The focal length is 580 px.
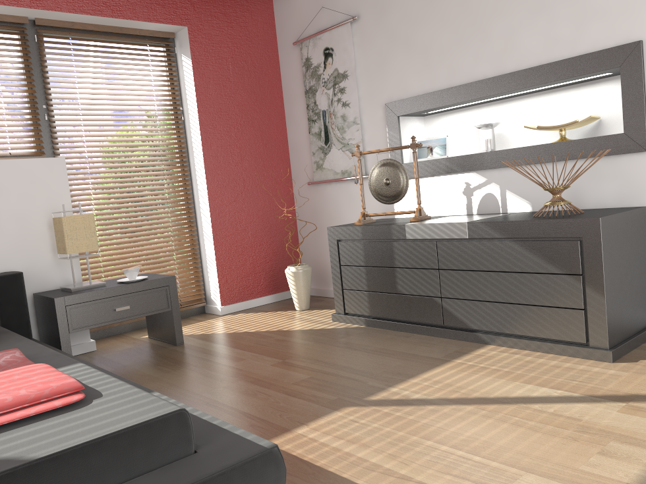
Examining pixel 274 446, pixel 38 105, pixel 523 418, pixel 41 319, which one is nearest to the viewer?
pixel 274 446

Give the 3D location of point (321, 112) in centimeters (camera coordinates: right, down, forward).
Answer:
(-1, -97, 439)

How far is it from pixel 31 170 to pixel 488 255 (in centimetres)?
261

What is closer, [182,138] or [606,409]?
[606,409]

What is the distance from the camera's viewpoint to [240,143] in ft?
14.6

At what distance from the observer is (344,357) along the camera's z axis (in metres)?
2.92

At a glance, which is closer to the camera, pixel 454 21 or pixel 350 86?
pixel 454 21

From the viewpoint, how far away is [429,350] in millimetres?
2881

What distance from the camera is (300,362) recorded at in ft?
9.53

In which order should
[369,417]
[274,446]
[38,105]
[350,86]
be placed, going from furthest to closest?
1. [350,86]
2. [38,105]
3. [369,417]
4. [274,446]

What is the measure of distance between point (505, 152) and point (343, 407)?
1.82 metres

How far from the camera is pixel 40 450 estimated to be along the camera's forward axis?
134 centimetres

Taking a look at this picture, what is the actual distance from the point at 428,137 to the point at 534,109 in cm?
70

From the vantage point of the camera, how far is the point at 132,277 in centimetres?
345

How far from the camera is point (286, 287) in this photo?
474cm

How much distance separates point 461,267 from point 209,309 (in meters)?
2.18

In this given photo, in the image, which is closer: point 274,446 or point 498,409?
point 274,446

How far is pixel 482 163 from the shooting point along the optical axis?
11.2 ft

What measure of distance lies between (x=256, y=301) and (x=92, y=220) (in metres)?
1.56

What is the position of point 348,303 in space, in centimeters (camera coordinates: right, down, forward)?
(16, 38, 363)

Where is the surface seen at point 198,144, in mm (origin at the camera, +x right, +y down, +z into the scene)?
(-909, -713, 4268)

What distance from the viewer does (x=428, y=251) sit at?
3108 millimetres

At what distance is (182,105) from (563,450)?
3.56m
